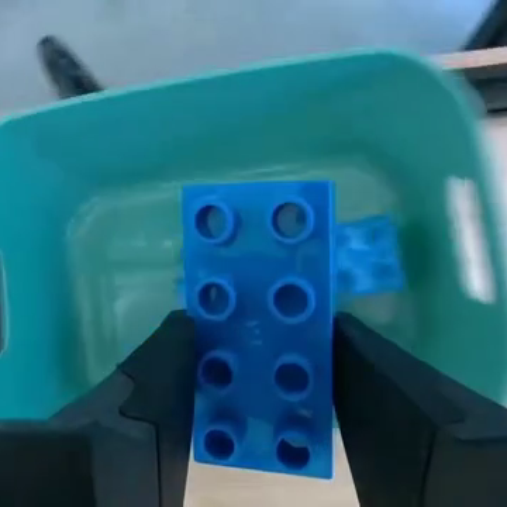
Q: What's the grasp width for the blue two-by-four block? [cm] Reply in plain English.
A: 2.8 cm wide.
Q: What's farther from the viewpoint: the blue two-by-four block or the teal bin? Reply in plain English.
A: Looks like the teal bin.
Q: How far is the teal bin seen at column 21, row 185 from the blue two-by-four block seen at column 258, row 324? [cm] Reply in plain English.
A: I get 16.0 cm.
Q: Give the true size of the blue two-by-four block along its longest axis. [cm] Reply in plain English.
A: Probably 6.0 cm.
